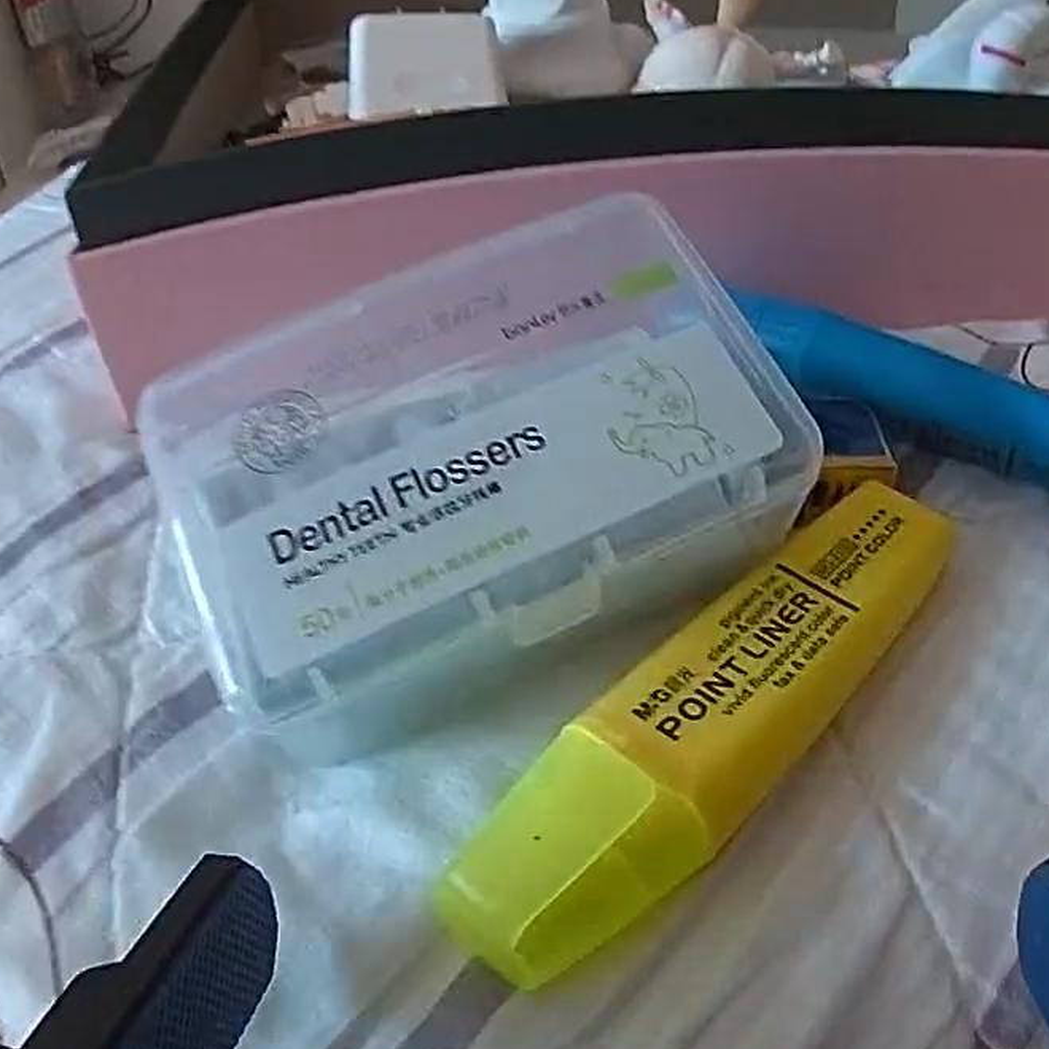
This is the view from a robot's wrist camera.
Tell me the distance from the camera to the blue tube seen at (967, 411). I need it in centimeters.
approximately 17.2 cm
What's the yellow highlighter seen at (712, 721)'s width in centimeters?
approximately 2.5 cm
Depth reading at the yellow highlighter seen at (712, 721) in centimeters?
approximately 12.9 cm
